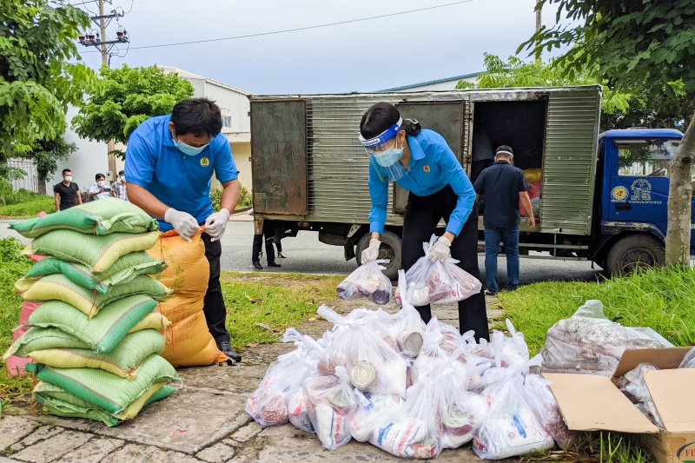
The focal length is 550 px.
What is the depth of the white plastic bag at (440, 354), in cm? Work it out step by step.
Edge pixels: (433, 317), (466, 387)
Physical size ≈ 36.5 cm
Apparent size = √((466 − 433)² + (387 − 317)²) = 77 px
Distance = focal length × physical size / apparent size = 550 × 36.5 / 77 = 260.7 cm
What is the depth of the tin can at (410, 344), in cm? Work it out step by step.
Edge pixels: (411, 331), (411, 357)
Physical size ≈ 12.2 cm
Apparent size = 357 − 331 = 26 px
Distance = focal length × physical size / apparent size = 550 × 12.2 / 26 = 258.1 cm
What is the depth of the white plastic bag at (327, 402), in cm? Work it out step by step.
Edge pixels: (316, 374), (341, 445)
Physical size ≈ 33.3 cm
Apparent size = √((341 − 316)² + (445 − 374)²) = 75 px
Distance = focal length × physical size / apparent size = 550 × 33.3 / 75 = 244.2 cm
